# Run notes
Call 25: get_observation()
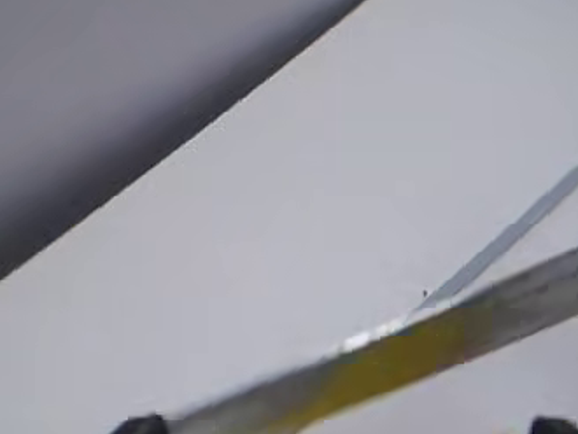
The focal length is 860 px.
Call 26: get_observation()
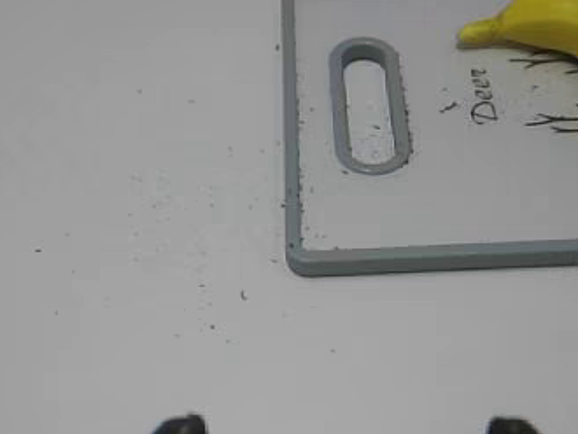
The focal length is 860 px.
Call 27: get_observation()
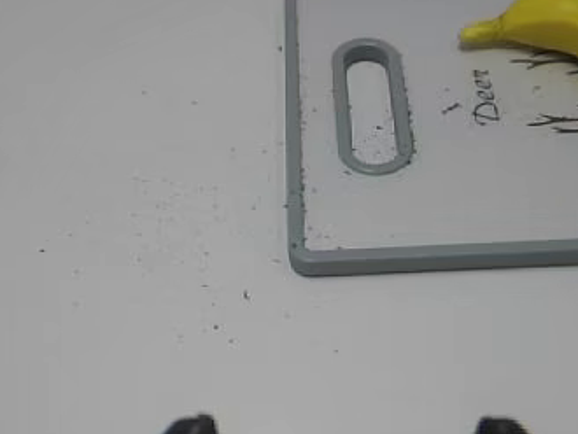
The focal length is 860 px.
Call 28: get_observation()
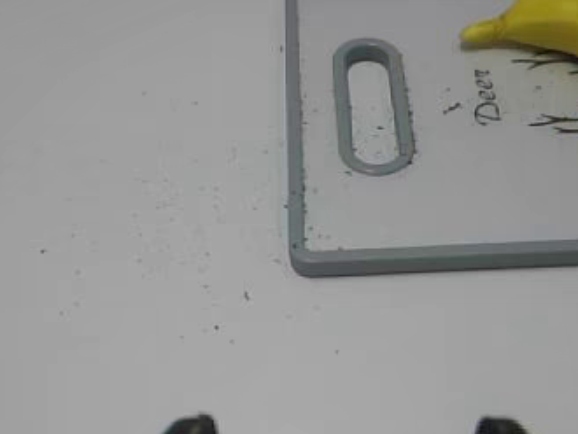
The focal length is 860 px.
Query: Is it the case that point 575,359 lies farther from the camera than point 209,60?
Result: nope
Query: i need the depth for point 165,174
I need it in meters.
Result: approx. 0.467 m
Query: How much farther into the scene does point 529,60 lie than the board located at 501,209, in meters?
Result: approx. 0.069 m
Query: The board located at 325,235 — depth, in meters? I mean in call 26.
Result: approx. 0.421 m
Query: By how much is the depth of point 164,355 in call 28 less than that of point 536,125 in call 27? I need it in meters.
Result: 0.068 m
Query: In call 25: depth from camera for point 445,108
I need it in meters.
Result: approx. 0.433 m
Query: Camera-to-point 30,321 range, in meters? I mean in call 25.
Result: approx. 0.402 m
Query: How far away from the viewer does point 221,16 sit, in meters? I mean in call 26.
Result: approx. 0.552 m
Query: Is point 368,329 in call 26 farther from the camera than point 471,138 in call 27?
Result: nope
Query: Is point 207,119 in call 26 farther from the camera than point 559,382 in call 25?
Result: yep
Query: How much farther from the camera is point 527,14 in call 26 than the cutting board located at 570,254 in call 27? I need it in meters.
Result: 0.081 m
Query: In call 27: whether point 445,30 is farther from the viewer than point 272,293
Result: yep
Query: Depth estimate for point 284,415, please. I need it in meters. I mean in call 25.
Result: approx. 0.370 m
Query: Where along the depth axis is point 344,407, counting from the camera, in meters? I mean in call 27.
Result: approx. 0.365 m
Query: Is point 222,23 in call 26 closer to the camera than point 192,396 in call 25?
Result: nope
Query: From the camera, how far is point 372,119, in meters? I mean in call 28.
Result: approx. 0.476 m
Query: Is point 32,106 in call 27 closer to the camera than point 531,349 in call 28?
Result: nope
